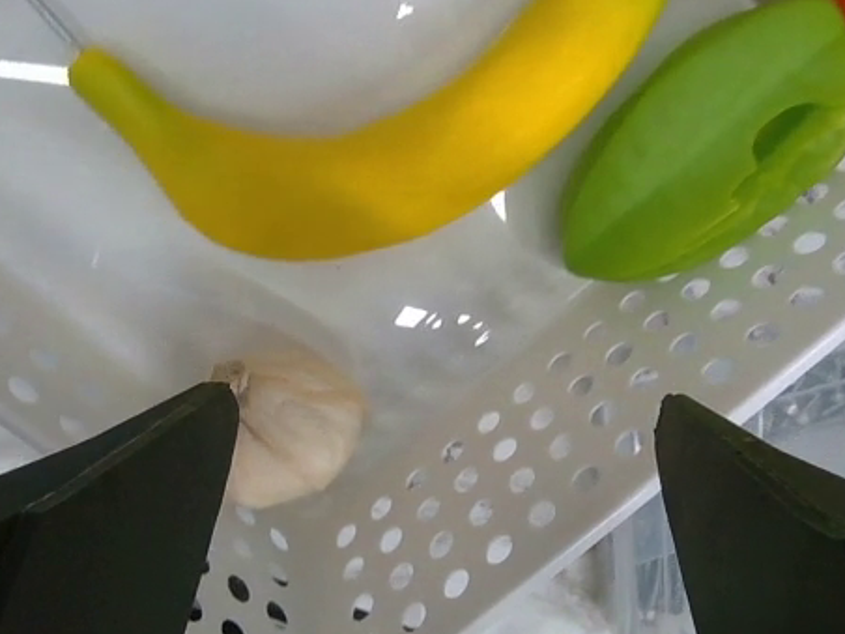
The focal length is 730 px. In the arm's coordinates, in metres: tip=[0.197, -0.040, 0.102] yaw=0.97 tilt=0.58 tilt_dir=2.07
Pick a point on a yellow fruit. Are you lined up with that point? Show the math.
Yellow fruit: pixel (380, 184)
Spot straight below the gripper: (371, 284)
Gap right in the picture: about -0.001 m
Gap up in the picture: about 0.037 m
Picture right, in the arm's axes = (cos(yaw), sin(yaw)) = (cos(0.97), sin(0.97)) = (0.565, 0.825)
Picture up, in the arm's axes = (-sin(yaw), cos(yaw)) = (-0.825, 0.565)
Move = gap right * picture right + gap up * picture up = -0.001 * (0.565, 0.825) + 0.037 * (-0.825, 0.565) = (-0.031, 0.020) m
Target = tip + move = (0.197, -0.040) + (-0.031, 0.020) = (0.166, -0.020) m
Distance to move = sqrt((-0.031)^2 + 0.020^2) = 0.037 m
Lined up (within 0.02 m)? 0.037 >= 0.02, so no
